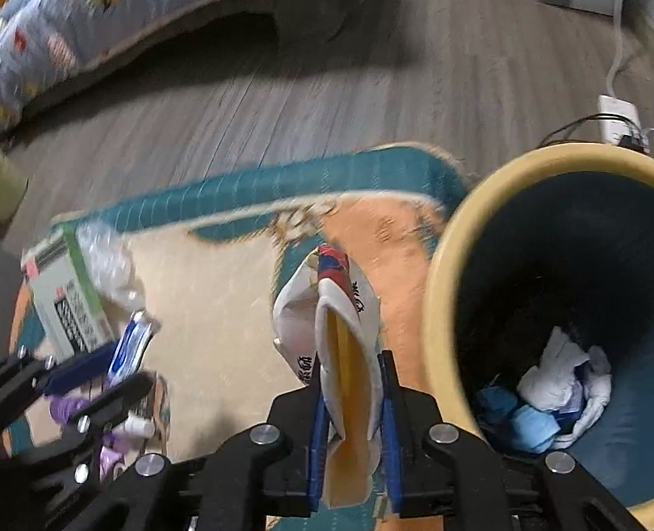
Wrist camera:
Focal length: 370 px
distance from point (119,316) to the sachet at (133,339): 15.1 cm
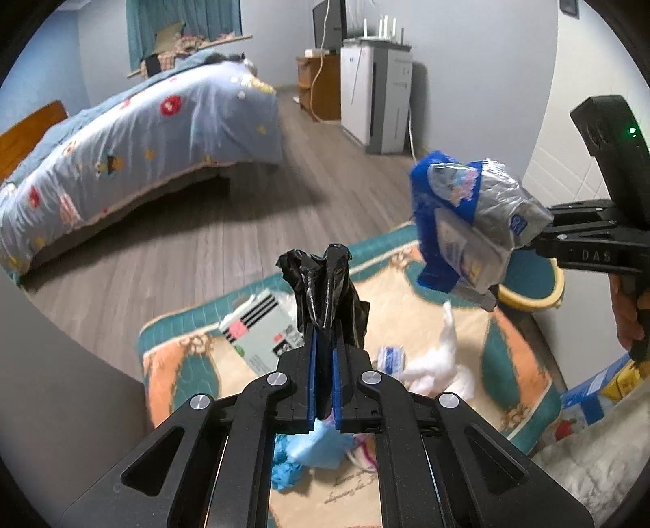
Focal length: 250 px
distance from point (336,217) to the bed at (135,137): 78.6 cm
